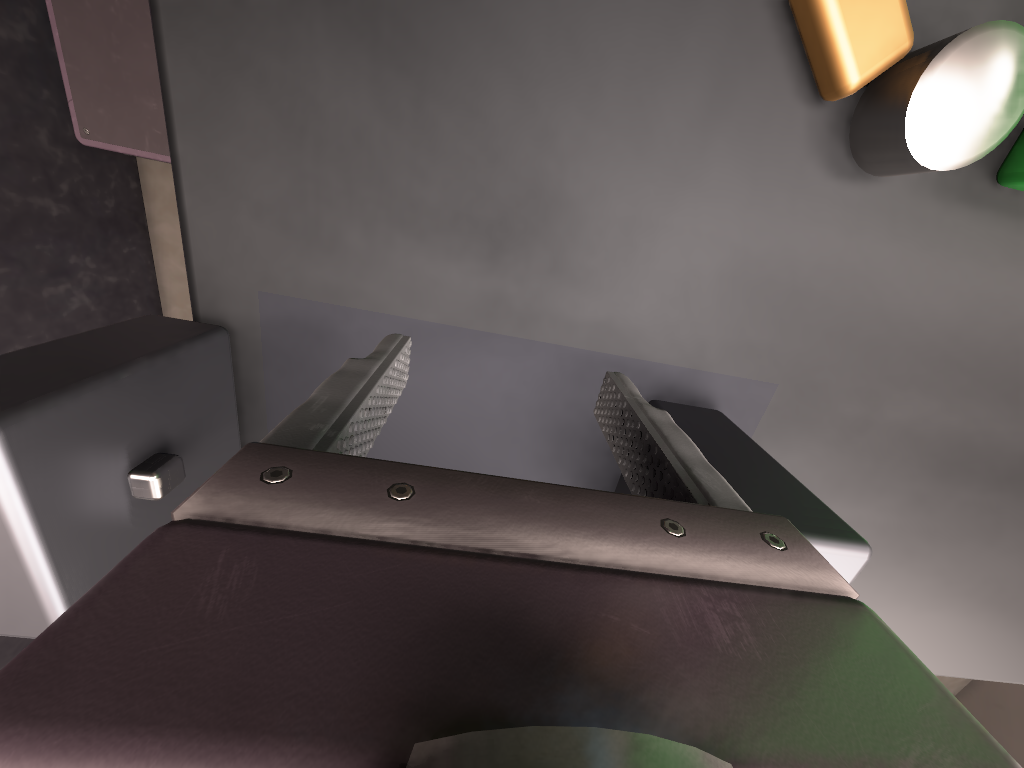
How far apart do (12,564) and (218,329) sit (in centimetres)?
19.0

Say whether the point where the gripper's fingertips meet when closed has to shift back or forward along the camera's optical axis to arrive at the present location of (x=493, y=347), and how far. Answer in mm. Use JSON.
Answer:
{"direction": "forward", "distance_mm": 169}

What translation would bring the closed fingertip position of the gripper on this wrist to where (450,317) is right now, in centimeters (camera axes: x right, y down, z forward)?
(-5.3, -5.6, 15.7)

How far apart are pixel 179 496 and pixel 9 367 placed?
0.447ft

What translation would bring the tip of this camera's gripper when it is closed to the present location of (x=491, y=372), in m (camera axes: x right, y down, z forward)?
(-0.017, -0.007, 0.179)

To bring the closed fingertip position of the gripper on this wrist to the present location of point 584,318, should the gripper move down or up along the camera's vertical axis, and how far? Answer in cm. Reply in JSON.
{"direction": "up", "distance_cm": 5.6}

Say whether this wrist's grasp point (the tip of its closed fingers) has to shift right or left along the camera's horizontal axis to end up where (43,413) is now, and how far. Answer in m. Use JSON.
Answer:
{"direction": "left", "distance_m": 0.244}

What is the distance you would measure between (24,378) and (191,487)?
0.463ft

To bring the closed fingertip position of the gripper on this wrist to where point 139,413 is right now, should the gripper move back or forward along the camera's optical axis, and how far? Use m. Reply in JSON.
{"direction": "forward", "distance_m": 0.074}

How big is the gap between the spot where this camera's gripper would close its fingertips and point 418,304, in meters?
0.18

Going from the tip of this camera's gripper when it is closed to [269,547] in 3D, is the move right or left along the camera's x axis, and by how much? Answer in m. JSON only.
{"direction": "left", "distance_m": 0.030}

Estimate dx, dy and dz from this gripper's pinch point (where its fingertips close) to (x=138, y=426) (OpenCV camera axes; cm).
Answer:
(-25.2, 3.2, 7.5)

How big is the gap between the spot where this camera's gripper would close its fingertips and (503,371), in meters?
0.18

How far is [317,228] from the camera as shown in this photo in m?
0.31

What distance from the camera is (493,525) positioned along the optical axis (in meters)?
0.06

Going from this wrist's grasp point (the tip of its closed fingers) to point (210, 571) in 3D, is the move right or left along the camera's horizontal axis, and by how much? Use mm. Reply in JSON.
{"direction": "left", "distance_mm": 34}

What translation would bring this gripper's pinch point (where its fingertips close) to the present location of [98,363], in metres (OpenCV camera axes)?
(-0.259, -0.009, 0.057)

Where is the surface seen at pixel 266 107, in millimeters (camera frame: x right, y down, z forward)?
(-178, -201, 277)

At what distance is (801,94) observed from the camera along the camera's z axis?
282mm

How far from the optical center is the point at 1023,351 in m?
0.37
